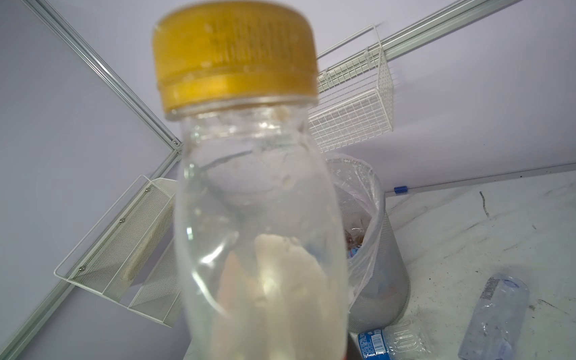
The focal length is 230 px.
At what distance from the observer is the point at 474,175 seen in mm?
606

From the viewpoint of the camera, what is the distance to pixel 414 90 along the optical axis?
503 millimetres

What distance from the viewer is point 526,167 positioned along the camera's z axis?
55.1cm

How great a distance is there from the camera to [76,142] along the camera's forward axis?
2.080ft

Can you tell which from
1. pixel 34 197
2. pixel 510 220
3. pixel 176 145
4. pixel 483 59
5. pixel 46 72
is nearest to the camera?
pixel 483 59

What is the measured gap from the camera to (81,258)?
598 millimetres

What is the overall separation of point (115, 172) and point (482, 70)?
96.2 centimetres

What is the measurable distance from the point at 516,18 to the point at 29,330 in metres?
1.12

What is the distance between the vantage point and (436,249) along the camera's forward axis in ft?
1.74

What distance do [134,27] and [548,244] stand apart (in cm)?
102.5

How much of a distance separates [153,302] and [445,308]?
0.77m

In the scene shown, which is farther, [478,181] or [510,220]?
[478,181]

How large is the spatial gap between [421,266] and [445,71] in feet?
1.30

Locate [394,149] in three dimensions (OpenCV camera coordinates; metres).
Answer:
(0.290, -0.077, 0.623)

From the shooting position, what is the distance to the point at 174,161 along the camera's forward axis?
84.4 centimetres

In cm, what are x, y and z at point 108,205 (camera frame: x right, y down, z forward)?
(-53.7, 7.1, 67.1)

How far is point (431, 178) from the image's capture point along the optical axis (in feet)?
2.14

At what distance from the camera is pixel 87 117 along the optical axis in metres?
0.66

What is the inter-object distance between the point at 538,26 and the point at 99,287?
1.04 metres

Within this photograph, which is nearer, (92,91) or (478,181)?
(478,181)

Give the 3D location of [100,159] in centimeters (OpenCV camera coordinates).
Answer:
(-56.2, -5.7, 67.2)

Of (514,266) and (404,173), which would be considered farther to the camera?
(404,173)

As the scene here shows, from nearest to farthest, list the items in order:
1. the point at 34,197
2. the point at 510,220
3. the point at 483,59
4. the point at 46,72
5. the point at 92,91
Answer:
the point at 483,59 → the point at 510,220 → the point at 34,197 → the point at 46,72 → the point at 92,91
